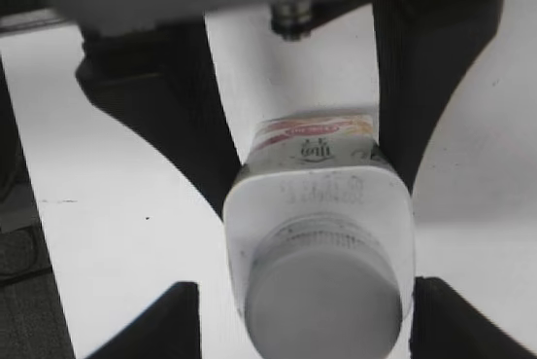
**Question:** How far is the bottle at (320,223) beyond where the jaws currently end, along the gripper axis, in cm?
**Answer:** 1.0 cm.

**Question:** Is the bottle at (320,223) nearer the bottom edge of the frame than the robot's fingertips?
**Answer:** No.

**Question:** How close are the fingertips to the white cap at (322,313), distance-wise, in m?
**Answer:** 0.010 m.

